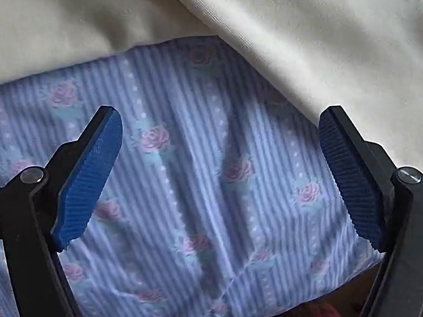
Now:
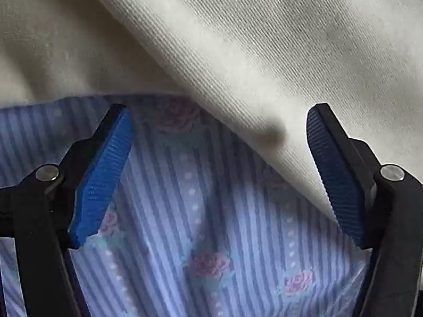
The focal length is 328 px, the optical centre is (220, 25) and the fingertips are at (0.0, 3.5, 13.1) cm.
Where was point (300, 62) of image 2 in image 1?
[273, 11]
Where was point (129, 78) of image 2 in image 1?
[174, 29]
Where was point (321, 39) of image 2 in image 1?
out of view
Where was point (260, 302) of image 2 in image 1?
[281, 210]
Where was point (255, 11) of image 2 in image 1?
out of view
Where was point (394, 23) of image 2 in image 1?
out of view
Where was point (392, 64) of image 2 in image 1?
[336, 12]
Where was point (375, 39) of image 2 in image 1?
out of view
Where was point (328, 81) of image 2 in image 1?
[293, 24]
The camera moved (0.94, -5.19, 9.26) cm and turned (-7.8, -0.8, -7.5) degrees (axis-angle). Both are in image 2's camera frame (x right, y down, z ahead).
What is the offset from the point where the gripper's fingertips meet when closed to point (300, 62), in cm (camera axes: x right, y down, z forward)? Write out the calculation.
Same point in image 1: (273, 11)
Lens distortion: small
Without the rotation = (273, 11) rotated by (7.8, 0.8, 7.5) degrees = (283, -27)
Shift in y = -27 - 62 = -89 px
Pixels from centre = -27 - 25 = -52 px
Depth = (focal length · move down - pixels from centre · move ahead) / shift = (328 · (-5.19) - (-52) · 9.26) / (-89) = (-1702.32 - (-481.52)) / (-89) = -1220.8 / (-89) = 13.7 cm
Right of the camera ≈ 3.5 cm
Down from the camera ≈ 1.6 cm
From the fingertips = (right, down, depth) - fingertips = (3.5, 1.6, 13.7) - (0.0, 3.5, 13.1) = (3.5, -1.9, 0.6) cm
Between the fingers? maybe
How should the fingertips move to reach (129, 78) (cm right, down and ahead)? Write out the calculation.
Same point in image 1: (174, 29)
Lens distortion: small
Without the rotation = (174, 29) rotated by (7.8, 0.8, 7.5) degrees = (181, -22)
Shift in y = -22 - 78 = -100 px
Pixels from centre = -22 - 25 = -47 px
Depth = (focal length · move down - pixels from centre · move ahead) / shift = (328 · (-5.19) - (-47) · 9.26) / (-100) = (-1702.32 - (-435.22)) / (-100) = -1267.1 / (-100) = 12.7 cm
Right of the camera = (x - centre x) · depth / focal length = (129 - 220) · 12.7 / 328 = -3.5 cm
Down from the camera = (y - centre y) · depth / focal length = (78 - 25) · 12.7 / 328 = 2.1 cm
From the fingertips = (right, down, depth) - fingertips = (-3.5, 2.1, 12.7) - (0.0, 3.5, 13.1) = (-3.5, -1.4, -0.4) cm
Between the fingers? maybe
